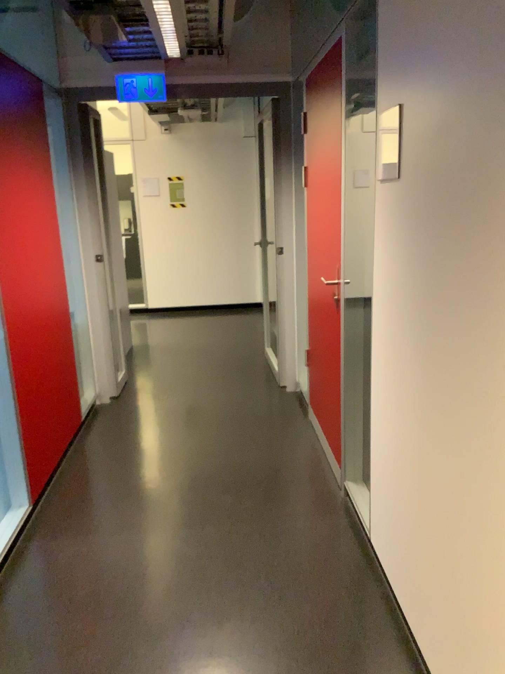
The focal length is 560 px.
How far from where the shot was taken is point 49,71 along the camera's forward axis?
11.9 ft

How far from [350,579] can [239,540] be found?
520 mm

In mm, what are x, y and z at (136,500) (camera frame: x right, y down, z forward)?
(-571, 849, 2803)

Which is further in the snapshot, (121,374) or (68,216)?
(121,374)

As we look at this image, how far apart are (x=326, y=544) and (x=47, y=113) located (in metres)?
2.79

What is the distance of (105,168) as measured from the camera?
13.4ft

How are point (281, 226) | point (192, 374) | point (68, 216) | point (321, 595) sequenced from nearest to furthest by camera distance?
point (321, 595) < point (68, 216) < point (281, 226) < point (192, 374)

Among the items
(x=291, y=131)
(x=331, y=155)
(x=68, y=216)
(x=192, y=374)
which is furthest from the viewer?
(x=192, y=374)

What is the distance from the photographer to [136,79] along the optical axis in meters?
3.67

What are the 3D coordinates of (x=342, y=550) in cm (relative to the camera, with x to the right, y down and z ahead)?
(38, 92, 234)

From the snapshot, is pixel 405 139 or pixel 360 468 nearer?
pixel 405 139

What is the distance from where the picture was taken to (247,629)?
1954mm

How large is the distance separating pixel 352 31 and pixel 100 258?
97.3 inches

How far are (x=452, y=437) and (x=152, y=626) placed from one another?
1.29 m

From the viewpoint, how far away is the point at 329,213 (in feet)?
8.71

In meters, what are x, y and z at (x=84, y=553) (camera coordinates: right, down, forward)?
(-0.71, 0.95, 2.40)

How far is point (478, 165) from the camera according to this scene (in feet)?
3.86

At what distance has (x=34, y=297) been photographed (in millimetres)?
2781

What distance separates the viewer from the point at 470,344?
127 centimetres

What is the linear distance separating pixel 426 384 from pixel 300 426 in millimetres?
2151

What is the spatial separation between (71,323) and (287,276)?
1623 millimetres

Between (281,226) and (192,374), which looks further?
(192,374)

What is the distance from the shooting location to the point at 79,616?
204cm
